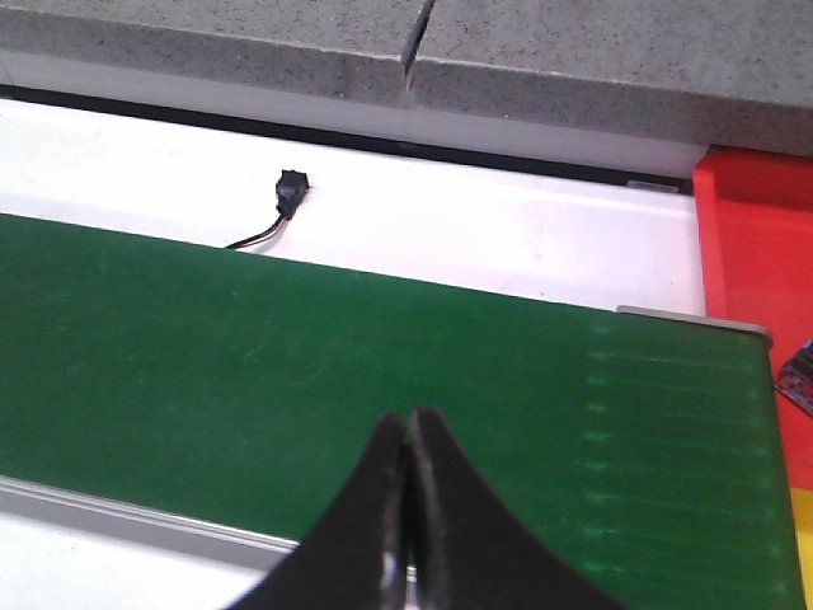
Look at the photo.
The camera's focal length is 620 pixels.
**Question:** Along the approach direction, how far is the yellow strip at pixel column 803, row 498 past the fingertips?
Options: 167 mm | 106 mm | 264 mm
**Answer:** 167 mm

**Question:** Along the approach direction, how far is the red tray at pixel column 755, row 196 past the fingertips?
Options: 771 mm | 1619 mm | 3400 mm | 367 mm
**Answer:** 367 mm

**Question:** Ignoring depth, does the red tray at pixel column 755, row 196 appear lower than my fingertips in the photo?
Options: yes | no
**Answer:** no

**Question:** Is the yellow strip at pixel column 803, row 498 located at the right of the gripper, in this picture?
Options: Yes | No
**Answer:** Yes

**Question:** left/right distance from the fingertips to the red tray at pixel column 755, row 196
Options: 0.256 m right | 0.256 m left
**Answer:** 0.256 m right

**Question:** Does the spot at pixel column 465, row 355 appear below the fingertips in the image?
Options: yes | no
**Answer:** no

